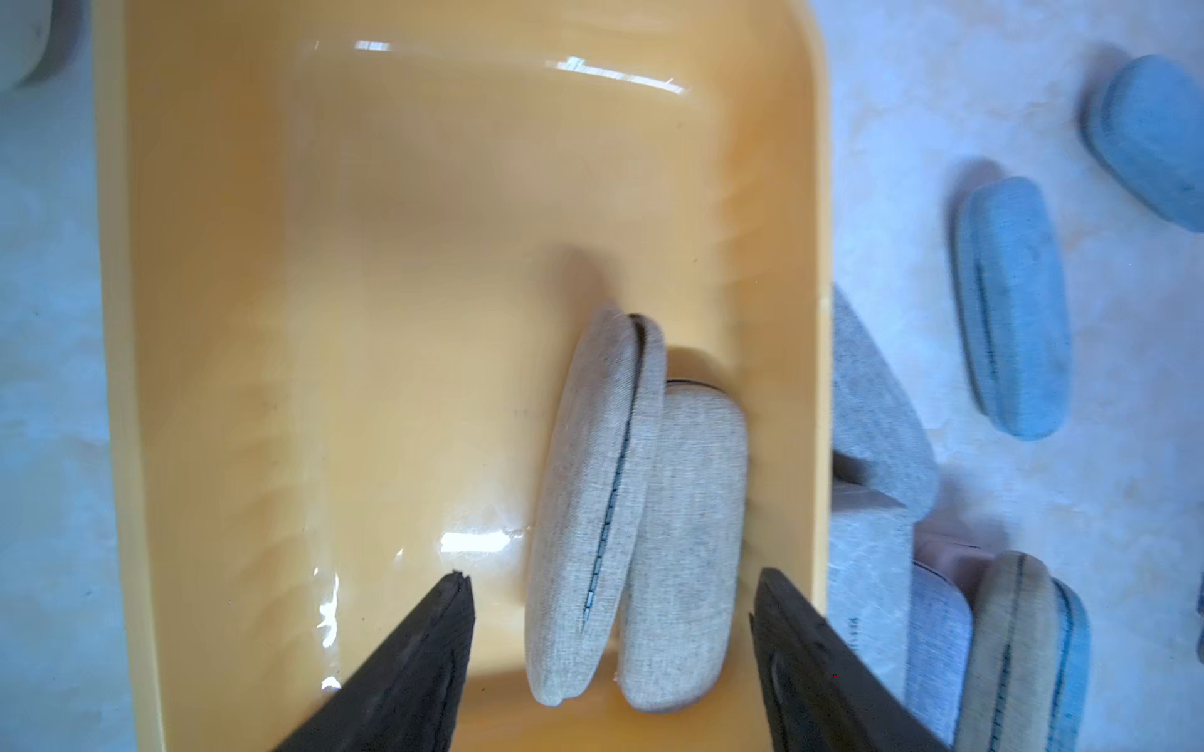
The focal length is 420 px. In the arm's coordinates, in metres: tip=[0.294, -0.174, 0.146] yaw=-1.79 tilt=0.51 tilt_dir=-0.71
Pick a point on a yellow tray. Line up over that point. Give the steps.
Yellow tray: pixel (390, 181)
Spot straight below the gripper: (553, 487)
Error right in the image ≈ -0.069 m
Error up in the image ≈ 0.128 m
Image right, in the arm's axes = (cos(yaw), sin(yaw)) = (cos(-1.79), sin(-1.79)) = (-0.217, -0.976)
Image up, in the arm's axes = (-sin(yaw), cos(yaw)) = (0.976, -0.217)
Move = error right · image right + error up · image up = -0.069 · (-0.217, -0.976) + 0.128 · (0.976, -0.217) = (0.140, 0.040) m
Goal = tip + move = (0.294, -0.174) + (0.140, 0.040) = (0.434, -0.134) m
Distance to move = √(0.140² + 0.040²) = 0.146 m
Lined up before the move (within 0.02 m)? 0.146 ≥ 0.02, so no
